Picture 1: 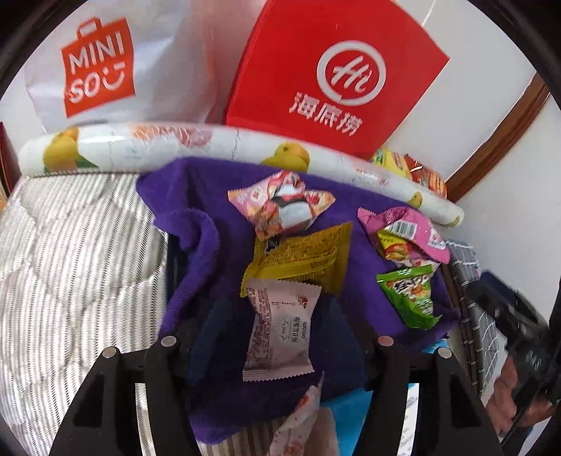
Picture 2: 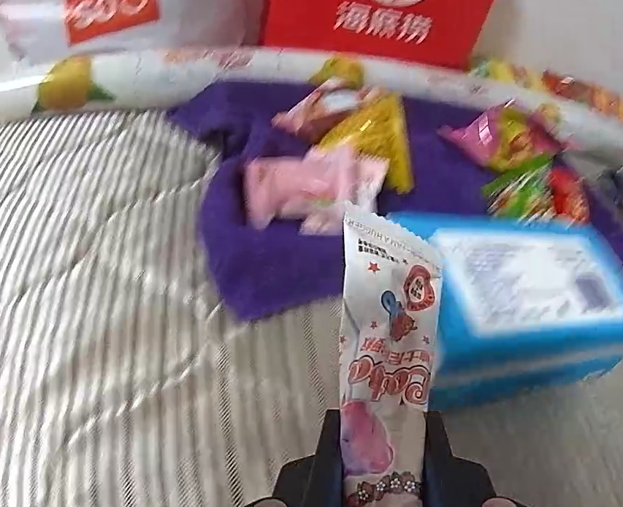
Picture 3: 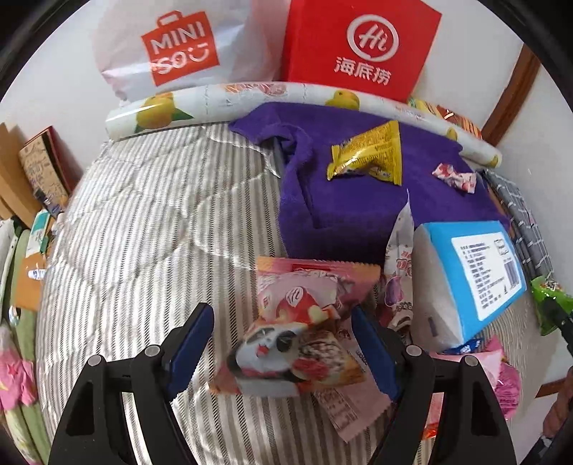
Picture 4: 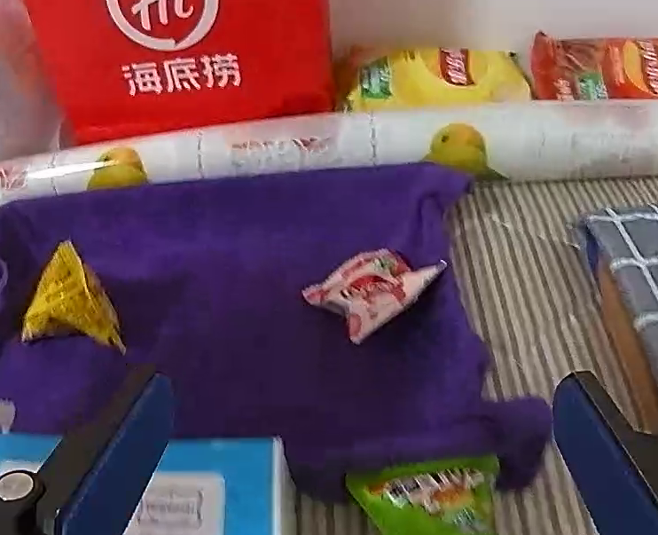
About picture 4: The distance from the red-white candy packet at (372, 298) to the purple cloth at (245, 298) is 9 cm.
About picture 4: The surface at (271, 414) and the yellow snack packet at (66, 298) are 14 cm apart.
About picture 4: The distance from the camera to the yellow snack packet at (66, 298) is 30 cm.
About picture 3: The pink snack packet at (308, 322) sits 10 cm from the camera.
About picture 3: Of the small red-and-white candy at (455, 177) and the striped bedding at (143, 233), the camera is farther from the small red-and-white candy.
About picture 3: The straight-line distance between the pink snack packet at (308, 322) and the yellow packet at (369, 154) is 17 cm.
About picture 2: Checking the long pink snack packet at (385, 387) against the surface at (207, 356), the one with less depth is the long pink snack packet at (385, 387).
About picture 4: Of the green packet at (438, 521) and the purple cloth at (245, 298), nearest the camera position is the green packet.
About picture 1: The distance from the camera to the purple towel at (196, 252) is 15 cm.
